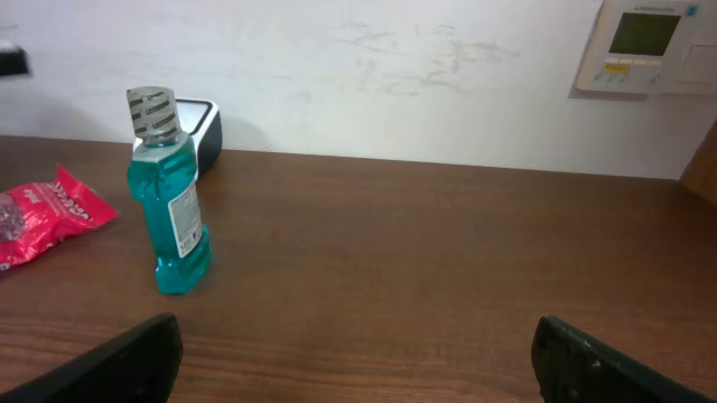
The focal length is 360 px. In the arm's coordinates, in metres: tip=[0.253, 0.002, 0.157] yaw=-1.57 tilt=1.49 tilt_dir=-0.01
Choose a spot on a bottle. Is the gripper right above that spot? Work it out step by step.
Bottle: pixel (163, 167)
Spot straight below the gripper: below the image
Error right in the image ≈ -0.143 m
Error up in the image ≈ 0.182 m
Image right, in the arm's axes = (cos(yaw), sin(yaw)) = (cos(-1.57), sin(-1.57)) = (0.001, -1.000)
Image up, in the arm's axes = (-sin(yaw), cos(yaw)) = (1.000, 0.001)
Move = error right × image right + error up × image up = -0.143 × (0.001, -1.000) + 0.182 × (1.000, 0.001) = (0.182, 0.143) m
New position = tip + move = (0.253, 0.002) + (0.182, 0.143) = (0.435, 0.145) m
Length of the move = √(0.182² + 0.143²) = 0.231 m
Lined up (within 0.02 m)? 0.231 ≥ 0.02, so no
